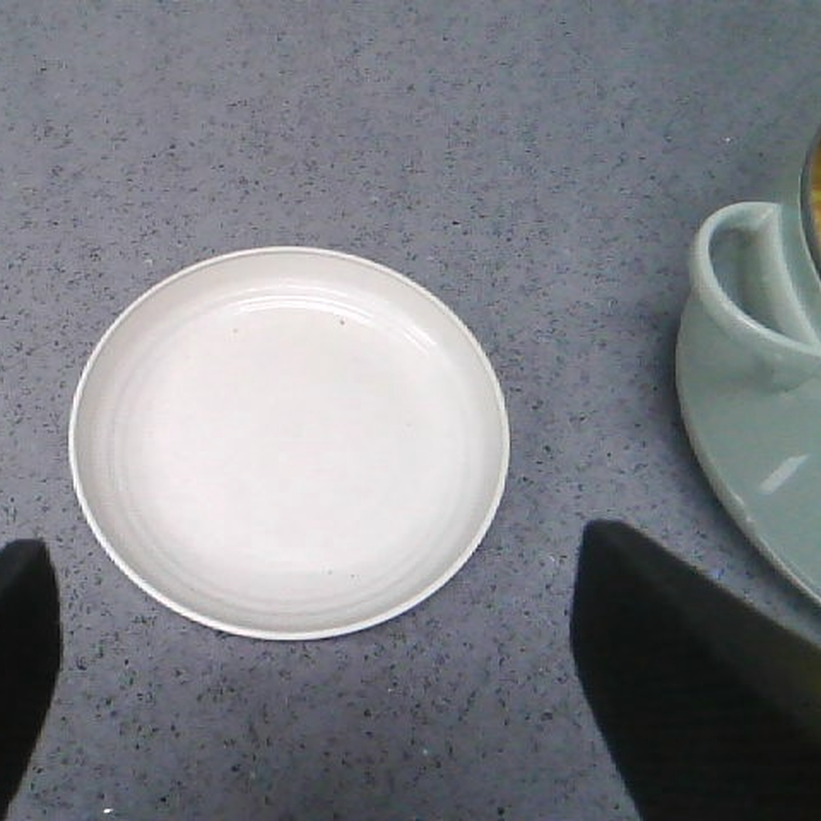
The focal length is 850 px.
The estimated width of the white plate @ (291,437) is 19 centimetres.
From the lens, the white plate @ (291,437) is about 40 centimetres away.
